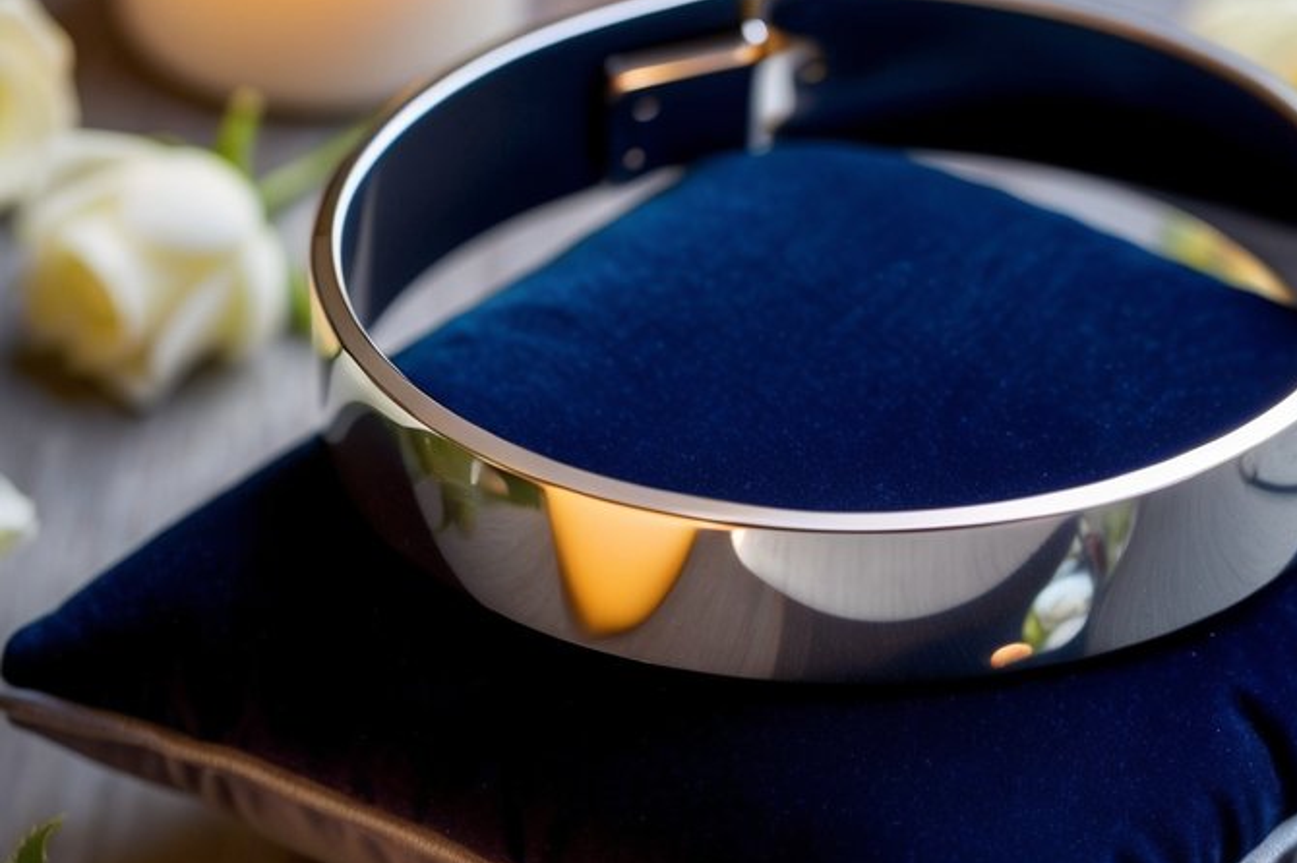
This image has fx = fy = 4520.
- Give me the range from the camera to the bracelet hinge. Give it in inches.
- Roughly 16 in from the viewpoint.
